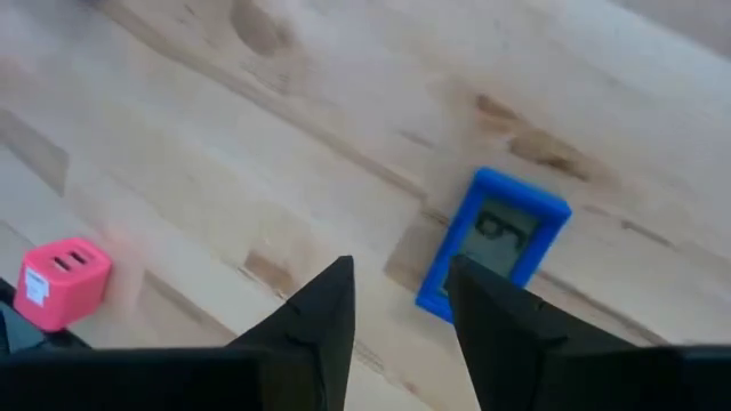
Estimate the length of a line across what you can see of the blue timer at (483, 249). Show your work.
Actual size ~ 3.8 cm
Opposite edges: (447, 232), (533, 274)
Size in the image = sqrt((533 - 447)**2 + (274 - 232)**2) = 96 px
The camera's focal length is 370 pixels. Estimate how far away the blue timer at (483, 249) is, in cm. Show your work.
Distance from the camera = focal length * actual size / size in the image = 370 * 3.8 / 96 = 14.6 cm
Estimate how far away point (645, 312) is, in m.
0.14
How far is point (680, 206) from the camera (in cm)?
12.8
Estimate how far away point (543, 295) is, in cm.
15.2
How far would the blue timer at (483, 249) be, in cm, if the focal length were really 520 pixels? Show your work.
Distance from the camera = focal length * actual size / size in the image = 520 * 3.8 / 96 = 20.6 cm
